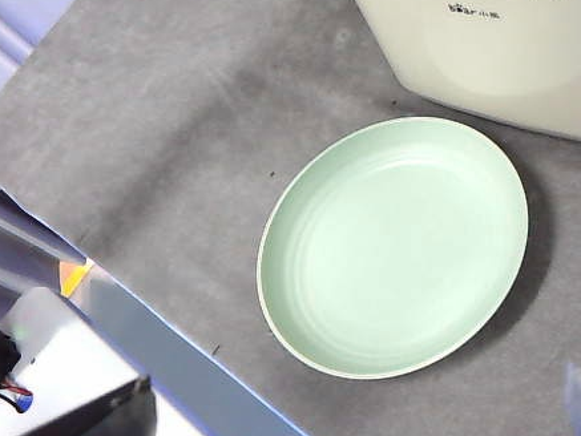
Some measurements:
<question>Is the plate more than 9 cm in width? Write 1 for yes and 0 for no.</question>
<answer>1</answer>
